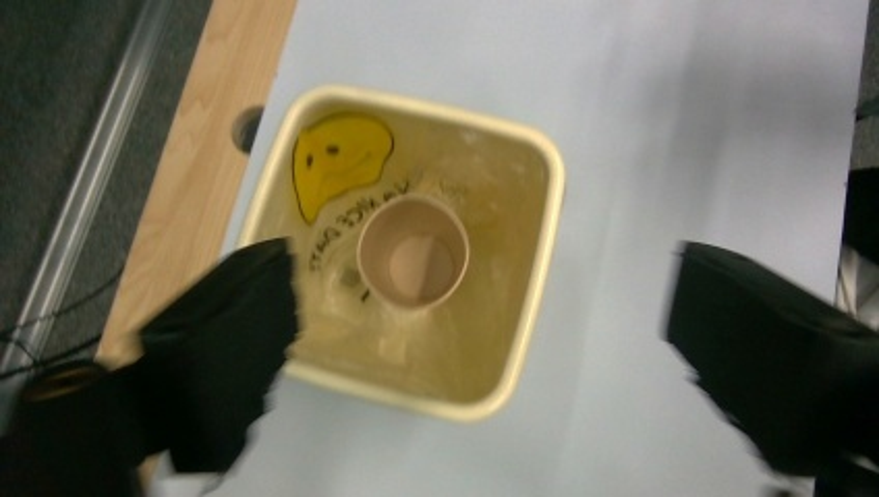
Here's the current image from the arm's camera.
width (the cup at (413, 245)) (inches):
3
